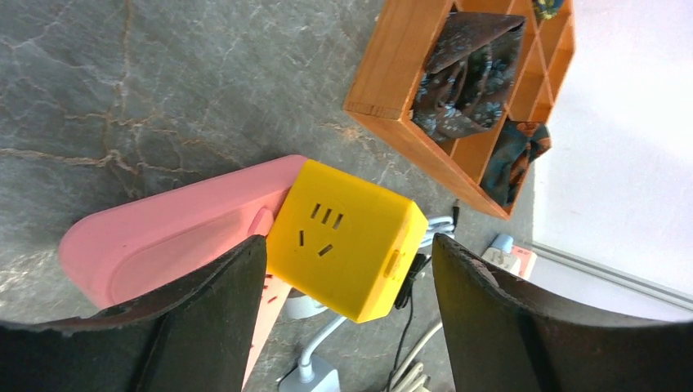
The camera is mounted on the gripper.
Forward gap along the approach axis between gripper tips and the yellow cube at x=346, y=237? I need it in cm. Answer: 0.6cm
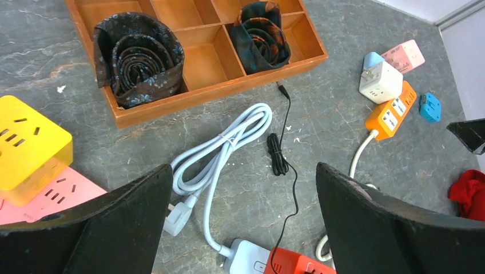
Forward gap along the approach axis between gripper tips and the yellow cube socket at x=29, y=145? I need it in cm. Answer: 3.6cm
